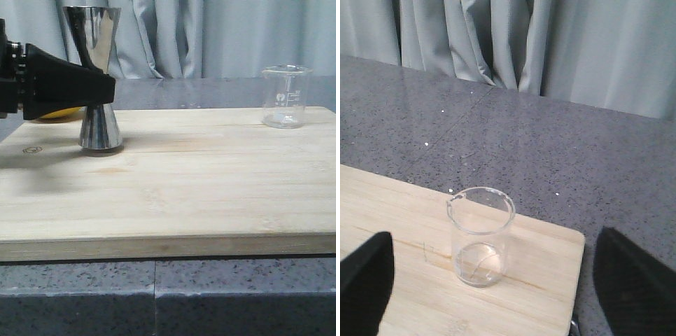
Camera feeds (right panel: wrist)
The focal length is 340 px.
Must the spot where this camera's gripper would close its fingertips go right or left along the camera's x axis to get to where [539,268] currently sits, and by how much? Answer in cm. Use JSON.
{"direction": "right", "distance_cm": 2.8}

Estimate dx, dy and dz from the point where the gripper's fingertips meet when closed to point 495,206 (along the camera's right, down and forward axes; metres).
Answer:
(-0.008, 0.000, 0.147)

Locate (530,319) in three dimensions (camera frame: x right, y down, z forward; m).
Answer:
(0.016, 0.105, 0.243)

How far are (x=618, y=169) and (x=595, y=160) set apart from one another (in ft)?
0.10

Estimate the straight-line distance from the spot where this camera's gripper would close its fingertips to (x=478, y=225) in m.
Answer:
0.17

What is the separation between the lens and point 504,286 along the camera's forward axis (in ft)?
0.86

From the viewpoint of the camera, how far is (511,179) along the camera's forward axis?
0.40m

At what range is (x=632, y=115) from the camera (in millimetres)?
564

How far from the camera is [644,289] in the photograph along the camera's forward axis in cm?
8.5

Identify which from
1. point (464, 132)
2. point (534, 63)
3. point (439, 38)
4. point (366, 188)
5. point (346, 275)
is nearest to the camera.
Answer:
point (346, 275)

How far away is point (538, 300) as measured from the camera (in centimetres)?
25.6

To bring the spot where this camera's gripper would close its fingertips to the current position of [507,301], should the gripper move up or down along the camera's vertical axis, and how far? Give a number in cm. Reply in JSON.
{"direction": "down", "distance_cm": 6.8}

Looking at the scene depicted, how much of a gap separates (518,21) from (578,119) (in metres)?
0.18

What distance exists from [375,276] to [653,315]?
71 millimetres

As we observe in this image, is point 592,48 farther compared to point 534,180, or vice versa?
point 592,48

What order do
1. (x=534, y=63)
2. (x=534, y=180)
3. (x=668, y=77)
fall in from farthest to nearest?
(x=534, y=63)
(x=668, y=77)
(x=534, y=180)

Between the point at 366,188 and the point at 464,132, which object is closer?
the point at 366,188

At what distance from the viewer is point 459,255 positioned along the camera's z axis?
251 millimetres

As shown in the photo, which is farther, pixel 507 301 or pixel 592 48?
pixel 592 48

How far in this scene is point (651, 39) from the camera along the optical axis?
1.661 ft

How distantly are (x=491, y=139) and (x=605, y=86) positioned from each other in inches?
9.14

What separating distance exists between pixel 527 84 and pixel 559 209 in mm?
304

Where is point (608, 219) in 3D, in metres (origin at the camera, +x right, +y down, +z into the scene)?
(0.103, 0.053, 0.359)

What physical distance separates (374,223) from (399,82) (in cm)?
37.6

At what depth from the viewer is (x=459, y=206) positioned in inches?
10.17

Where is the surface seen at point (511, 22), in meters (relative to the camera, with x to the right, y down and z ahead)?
(0.005, -0.231, 0.544)

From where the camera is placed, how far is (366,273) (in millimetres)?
89
